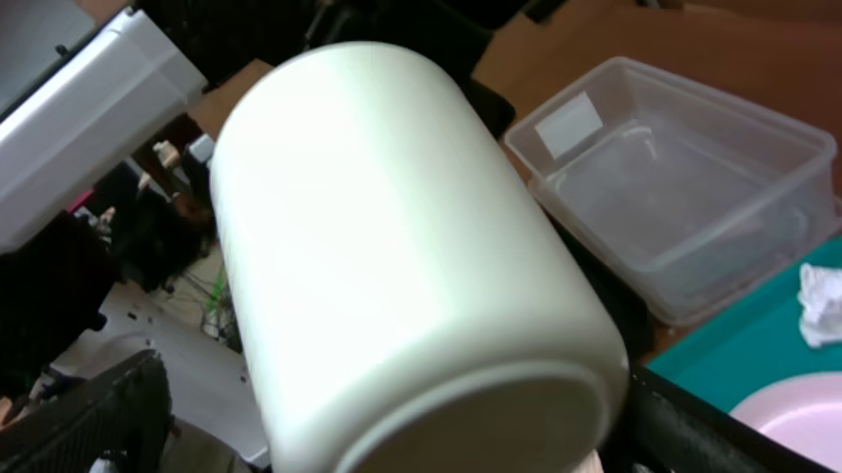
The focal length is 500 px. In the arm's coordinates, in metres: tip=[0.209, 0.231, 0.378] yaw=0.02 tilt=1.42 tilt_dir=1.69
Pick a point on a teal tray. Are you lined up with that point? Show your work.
Teal tray: at (746, 351)
Where the gripper would land if lowered vertically: (377, 378)
Error right in the image ≈ 0.112 m
Error up in the image ≈ 0.206 m
Image right, in the arm's axes = (cos(yaw), sin(yaw)) = (cos(0.02), sin(0.02)) = (1.000, 0.020)
Image up, in the arm's axes = (-sin(yaw), cos(yaw)) = (-0.020, 1.000)
Move = error right × image right + error up × image up = 0.112 × (1.000, 0.020) + 0.206 × (-0.020, 1.000) = (0.108, 0.208) m
Goal = tip + move = (0.209, 0.231) + (0.108, 0.208) = (0.317, 0.439) m
Distance to move = √(0.108² + 0.208²) = 0.234 m
Lined up (within 0.02 m)? 0.234 ≥ 0.02, so no
